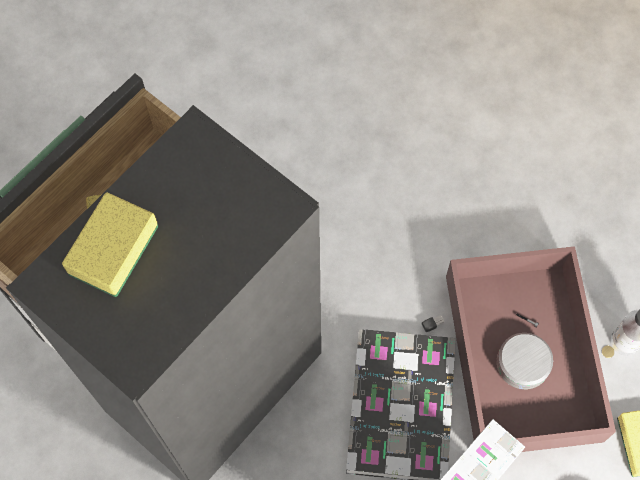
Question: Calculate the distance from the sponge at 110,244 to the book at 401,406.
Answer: 0.67 m

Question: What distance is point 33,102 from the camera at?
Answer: 1.92 m

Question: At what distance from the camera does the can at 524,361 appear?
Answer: 1.70 m

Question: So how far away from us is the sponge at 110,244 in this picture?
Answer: 1.16 m

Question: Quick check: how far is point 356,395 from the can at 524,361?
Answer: 0.27 m

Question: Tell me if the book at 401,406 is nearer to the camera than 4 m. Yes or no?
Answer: yes

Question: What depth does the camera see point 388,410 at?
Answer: 1.67 m

